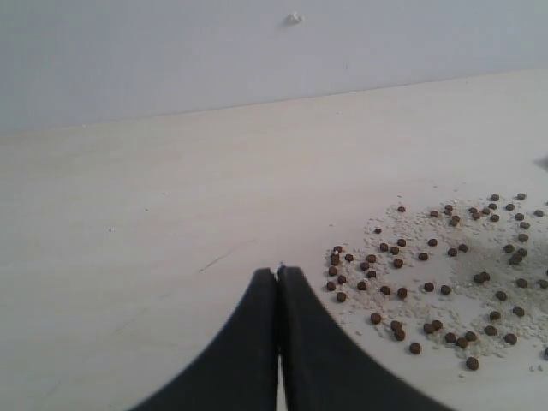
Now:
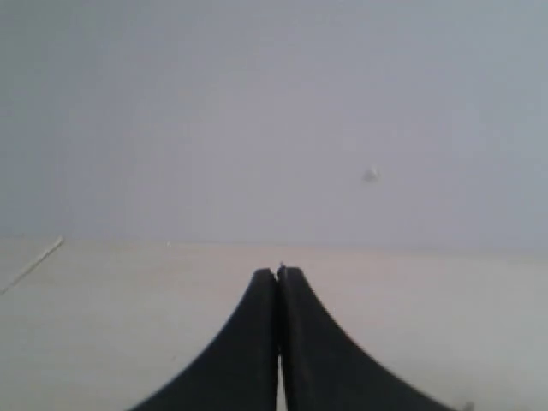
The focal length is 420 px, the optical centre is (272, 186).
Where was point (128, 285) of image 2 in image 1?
[40, 176]
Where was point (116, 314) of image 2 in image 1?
[28, 206]
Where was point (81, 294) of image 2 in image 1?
out of view
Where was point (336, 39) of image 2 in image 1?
out of view
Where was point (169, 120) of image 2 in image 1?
out of view
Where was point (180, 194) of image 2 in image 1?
[82, 72]
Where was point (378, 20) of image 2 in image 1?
out of view
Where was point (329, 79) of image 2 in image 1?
out of view
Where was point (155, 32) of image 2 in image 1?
out of view
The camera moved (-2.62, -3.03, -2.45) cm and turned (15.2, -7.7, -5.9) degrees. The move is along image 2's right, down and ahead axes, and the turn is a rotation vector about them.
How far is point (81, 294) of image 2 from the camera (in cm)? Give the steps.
Match in image 1: out of view, so can't triangulate
Depth ≈ 58.0 cm
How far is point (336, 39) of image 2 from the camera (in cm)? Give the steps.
Match in image 1: out of view, so can't triangulate
Depth ≈ 59.5 cm
